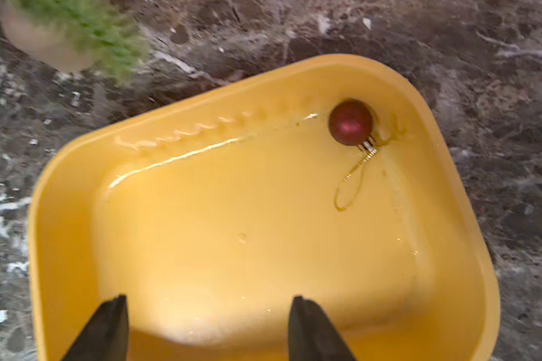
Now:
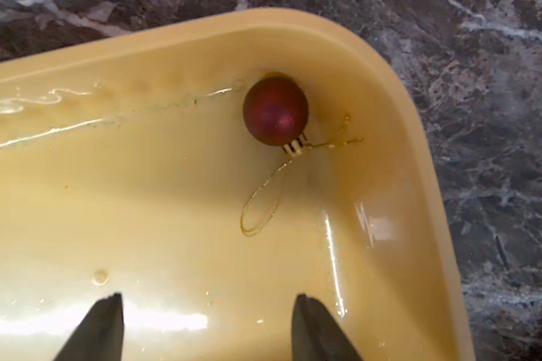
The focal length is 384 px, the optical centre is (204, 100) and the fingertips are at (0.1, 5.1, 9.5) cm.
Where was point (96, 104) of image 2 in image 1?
[235, 128]
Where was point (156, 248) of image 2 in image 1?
[279, 220]
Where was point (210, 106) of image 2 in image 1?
[307, 126]
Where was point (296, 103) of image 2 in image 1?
[362, 117]
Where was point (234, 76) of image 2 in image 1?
[321, 104]
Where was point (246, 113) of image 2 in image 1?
[330, 126]
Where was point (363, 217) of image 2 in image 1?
[421, 192]
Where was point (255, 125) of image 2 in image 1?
[336, 133]
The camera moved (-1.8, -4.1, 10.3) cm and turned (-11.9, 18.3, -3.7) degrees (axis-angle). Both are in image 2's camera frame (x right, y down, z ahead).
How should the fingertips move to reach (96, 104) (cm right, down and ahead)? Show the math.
Match in image 1: (235, 128)
Lens distortion: small
Corrected for the turn = (235, 128) rotated by (11.9, -18.3, 3.7) degrees = (111, 45)
Parallax in y = 45 − 104 = -59 px
Pixels from centre = 45 − 100 = -55 px
Depth = (focal length × move down − pixels from centre × move ahead) ÷ parallax = (384 × (-4.1) − (-55) × 10.3) ÷ (-59) = (-1574.4 − (-566.5)) ÷ (-59) = -1007.9 ÷ (-59) = 17.1 cm
Right of the camera = (x − centre x) × depth ÷ focal length = (96 − 204) × 17.1 ÷ 384 = -4.8 cm
Down from the camera = (y − centre y) × depth ÷ focal length = (104 − 100) × 17.1 ÷ 384 = 0.2 cm
Offset = (right, down, depth) − fingertips = (-4.8, 0.2, 17.1) − (0.1, 5.1, 9.5) = (-4.9, -4.9, 7.6) cm
Is that point where the fingertips would close? no
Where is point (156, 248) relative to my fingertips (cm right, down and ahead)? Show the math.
Match in image 1: (279, 220)
Lens distortion: small
Corrected for the turn = (279, 220) rotated by (11.9, -18.3, 3.7) degrees = (149, 136)
Parallax in y = 136 − 248 = -112 px
Pixels from centre = 136 − 100 = 36 px
Depth = (focal length × move down − pixels from centre × move ahead) ÷ parallax = (384 × (-4.1) − 36 × 10.3) ÷ (-112) = (-1574.4 − 370.8) ÷ (-112) = -1945.2 ÷ (-112) = 17.4 cm
Right of the camera ≈ -2.2 cm
Down from the camera ≈ 6.2 cm
Offset = (right, down, depth) − fingertips = (-2.2, 6.2, 17.4) − (0.1, 5.1, 9.5) = (-2.3, 1.1, 7.9) cm
Is that point where the fingertips would close? no
